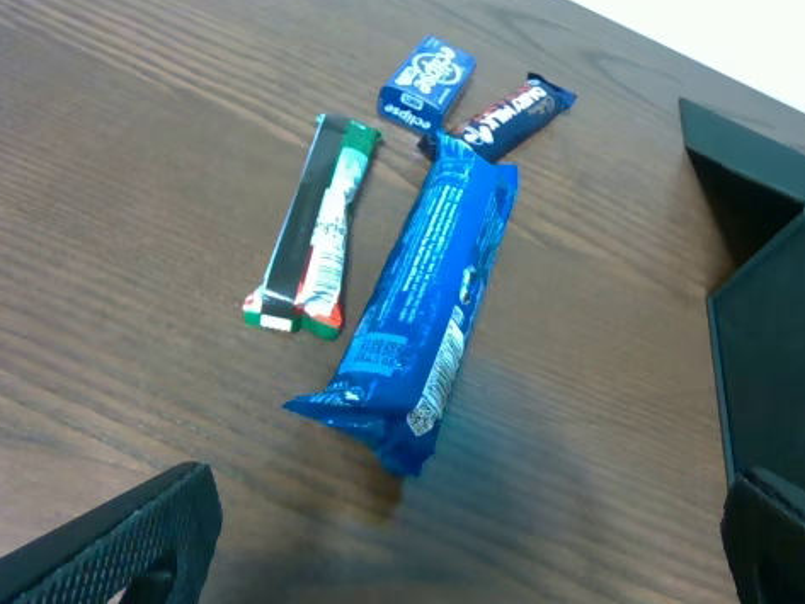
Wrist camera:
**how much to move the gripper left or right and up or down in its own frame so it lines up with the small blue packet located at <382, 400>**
1.1 inches left, 1.6 inches down

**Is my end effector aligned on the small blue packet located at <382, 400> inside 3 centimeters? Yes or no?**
no

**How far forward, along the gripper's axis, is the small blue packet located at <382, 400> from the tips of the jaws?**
3.2 inches

